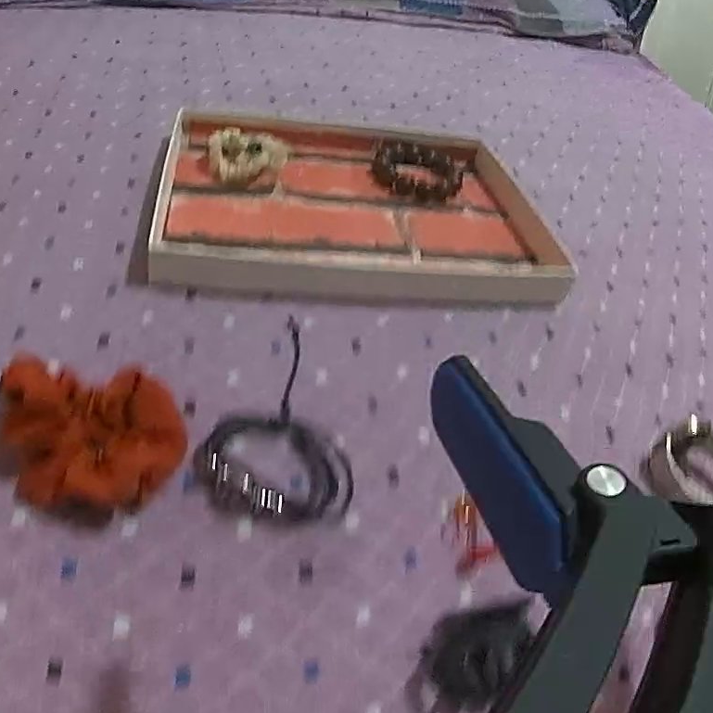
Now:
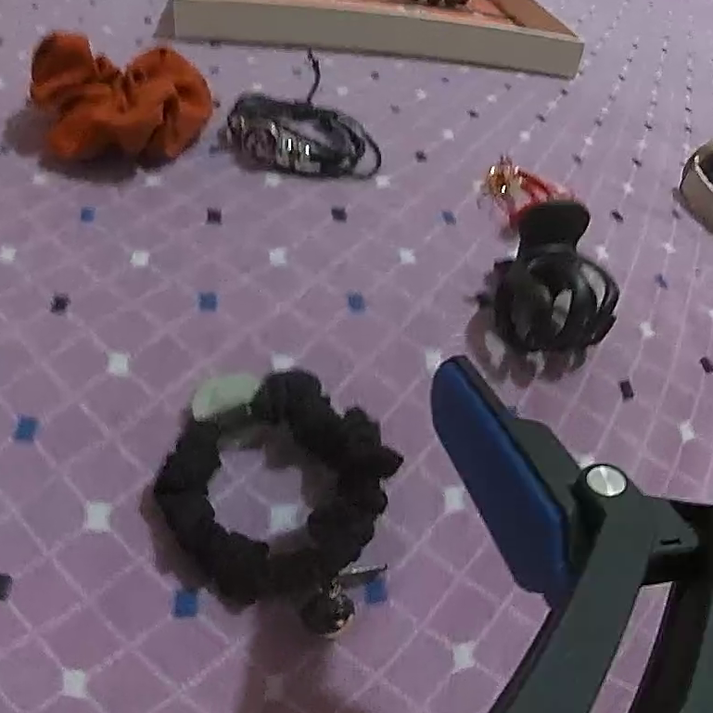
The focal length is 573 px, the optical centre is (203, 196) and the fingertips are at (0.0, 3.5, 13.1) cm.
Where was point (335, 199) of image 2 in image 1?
[303, 551]
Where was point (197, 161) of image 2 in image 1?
[172, 502]
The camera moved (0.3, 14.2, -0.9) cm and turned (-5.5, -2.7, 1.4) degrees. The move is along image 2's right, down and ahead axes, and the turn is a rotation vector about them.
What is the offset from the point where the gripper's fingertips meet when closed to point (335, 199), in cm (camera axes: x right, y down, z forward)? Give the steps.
In image 1: (303, 551)
Lens distortion: too large to triangulate
Depth by eye ≈ 25.1 cm
Right of the camera = (x − centre x) × depth ÷ focal length = (335 − 203) × 25.1 ÷ 573 = 5.8 cm
Down from the camera = (y − centre y) × depth ÷ focal length = (199 − 196) × 25.1 ÷ 573 = 0.1 cm
Offset = (right, down, depth) − fingertips = (5.8, 0.1, 25.1) − (0.0, 3.5, 13.1) = (5.8, -3.4, 12.0) cm
Would the fingertips close on that exact spot? no
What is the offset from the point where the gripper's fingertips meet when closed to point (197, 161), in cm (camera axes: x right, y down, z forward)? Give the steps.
In image 1: (172, 502)
Lens distortion: too large to triangulate
Depth by eye ≈ 27.5 cm
Right of the camera = (x − centre x) × depth ÷ focal length = (197 − 203) × 27.5 ÷ 573 = -0.3 cm
Down from the camera = (y − centre y) × depth ÷ focal length = (161 − 196) × 27.5 ÷ 573 = -1.7 cm
Offset = (right, down, depth) − fingertips = (-0.3, -1.7, 27.5) − (0.0, 3.5, 13.1) = (-0.3, -5.2, 14.4) cm
Would the fingertips close on that exact spot? no
